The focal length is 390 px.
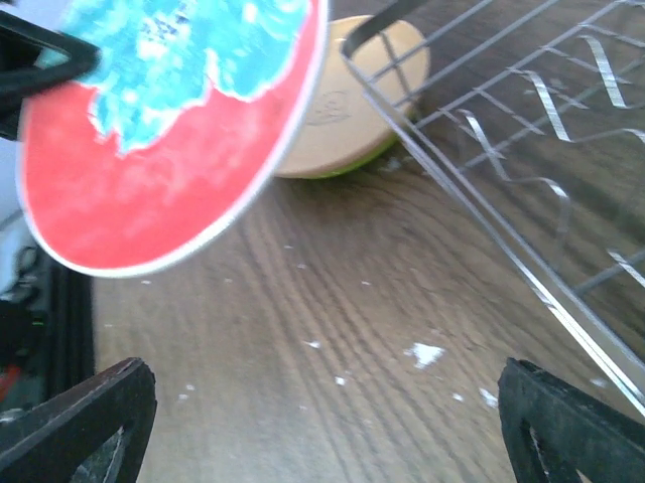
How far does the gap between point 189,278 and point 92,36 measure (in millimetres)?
207

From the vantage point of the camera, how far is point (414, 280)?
272 millimetres

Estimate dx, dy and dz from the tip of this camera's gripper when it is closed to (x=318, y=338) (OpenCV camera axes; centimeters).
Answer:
(-0.3, 3.5, 18.5)

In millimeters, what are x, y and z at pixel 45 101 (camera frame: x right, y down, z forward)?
(-179, -92, 254)

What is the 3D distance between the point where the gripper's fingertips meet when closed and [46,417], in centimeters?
5.6

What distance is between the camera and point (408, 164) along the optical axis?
0.328 meters

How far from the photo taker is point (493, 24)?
374mm

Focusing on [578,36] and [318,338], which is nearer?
[318,338]

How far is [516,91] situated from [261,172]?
0.263 m

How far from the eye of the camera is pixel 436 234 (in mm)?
283

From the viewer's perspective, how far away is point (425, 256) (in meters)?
0.278

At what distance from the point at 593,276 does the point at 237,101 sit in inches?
8.65

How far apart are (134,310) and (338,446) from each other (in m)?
0.247

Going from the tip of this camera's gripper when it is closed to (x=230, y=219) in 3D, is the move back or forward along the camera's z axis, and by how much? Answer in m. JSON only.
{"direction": "forward", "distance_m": 0.068}

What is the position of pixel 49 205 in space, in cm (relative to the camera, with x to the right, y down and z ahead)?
(-15.5, -2.0, 22.2)

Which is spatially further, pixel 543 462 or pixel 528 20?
pixel 528 20

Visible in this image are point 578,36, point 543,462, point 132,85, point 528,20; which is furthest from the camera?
point 528,20

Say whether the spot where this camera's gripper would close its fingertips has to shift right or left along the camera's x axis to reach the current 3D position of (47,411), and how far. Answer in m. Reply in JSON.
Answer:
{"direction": "left", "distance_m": 0.048}

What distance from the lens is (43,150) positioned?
0.244 meters

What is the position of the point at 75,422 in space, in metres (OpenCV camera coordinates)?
(-0.042, 0.031, 0.066)

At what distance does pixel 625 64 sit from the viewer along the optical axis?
0.946ft

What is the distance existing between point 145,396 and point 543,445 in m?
0.088

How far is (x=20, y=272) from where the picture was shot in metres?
0.497

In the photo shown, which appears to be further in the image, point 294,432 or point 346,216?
point 346,216

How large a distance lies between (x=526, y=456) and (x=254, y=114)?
162mm

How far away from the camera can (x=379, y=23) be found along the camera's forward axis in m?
0.255

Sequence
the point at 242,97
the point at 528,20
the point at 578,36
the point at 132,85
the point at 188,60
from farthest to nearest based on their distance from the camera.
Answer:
the point at 528,20 → the point at 578,36 → the point at 132,85 → the point at 188,60 → the point at 242,97
